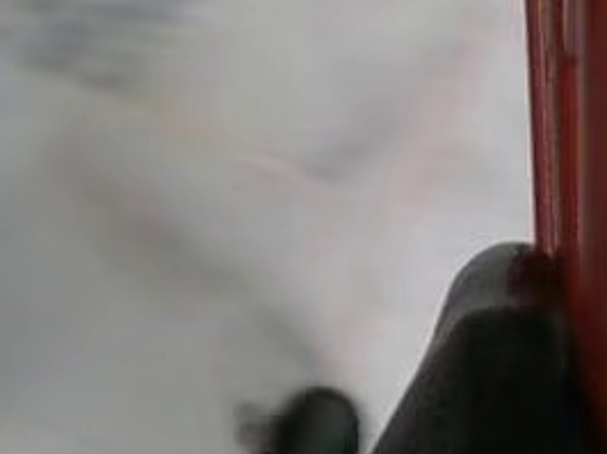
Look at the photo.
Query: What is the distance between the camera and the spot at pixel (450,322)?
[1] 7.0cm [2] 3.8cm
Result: 1
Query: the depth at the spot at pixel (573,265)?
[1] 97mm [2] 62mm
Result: 2
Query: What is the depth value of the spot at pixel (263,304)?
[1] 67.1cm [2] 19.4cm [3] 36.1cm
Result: 1
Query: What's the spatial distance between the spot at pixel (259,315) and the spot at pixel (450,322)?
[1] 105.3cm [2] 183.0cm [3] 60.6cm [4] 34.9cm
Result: 3
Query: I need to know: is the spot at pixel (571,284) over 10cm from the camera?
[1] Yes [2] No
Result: 2
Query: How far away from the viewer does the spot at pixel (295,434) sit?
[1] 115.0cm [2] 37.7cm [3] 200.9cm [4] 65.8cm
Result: 4
